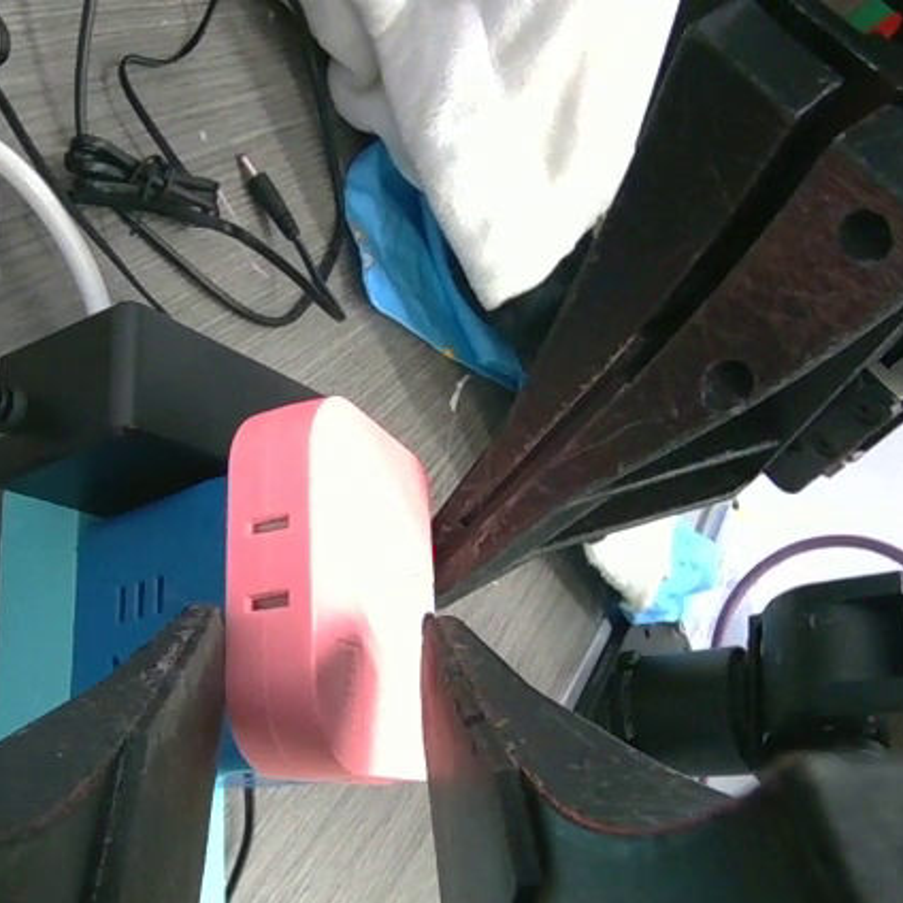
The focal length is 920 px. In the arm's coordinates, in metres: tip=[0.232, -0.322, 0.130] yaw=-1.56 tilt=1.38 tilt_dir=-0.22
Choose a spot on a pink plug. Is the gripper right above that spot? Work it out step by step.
Pink plug: pixel (326, 586)
Where the gripper would land: (318, 627)
Gap right in the picture ≈ -0.004 m
Gap up in the picture ≈ 0.004 m
Picture right, in the arm's axes = (cos(yaw), sin(yaw)) = (cos(-1.56), sin(-1.56)) = (0.011, -1.000)
Picture up, in the arm's axes = (-sin(yaw), cos(yaw)) = (1.000, 0.011)
Move = gap right × picture right + gap up × picture up = -0.004 × (0.011, -1.000) + 0.004 × (1.000, 0.011) = (0.004, 0.004) m
Target = tip + move = (0.232, -0.322) + (0.004, 0.004) = (0.236, -0.318) m
Length of the move = √(0.004² + 0.004²) = 0.006 m
Lined up (within 0.02 m)? 0.006 < 0.02, so yes
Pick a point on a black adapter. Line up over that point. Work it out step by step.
Black adapter: pixel (113, 407)
Where the gripper would land: (318, 627)
Gap right in the picture ≈ -0.020 m
Gap up in the picture ≈ 0.045 m
Picture right, in the arm's axes = (cos(yaw), sin(yaw)) = (cos(-1.56), sin(-1.56)) = (0.011, -1.000)
Picture up, in the arm's axes = (-sin(yaw), cos(yaw)) = (1.000, 0.011)
Move = gap right × picture right + gap up × picture up = -0.020 × (0.011, -1.000) + 0.045 × (1.000, 0.011) = (0.045, 0.020) m
Target = tip + move = (0.232, -0.322) + (0.045, 0.020) = (0.277, -0.302) m
Length of the move = √(0.045² + 0.020²) = 0.049 m
Lined up before moving (within 0.02 m)? 0.049 ≥ 0.02, so no
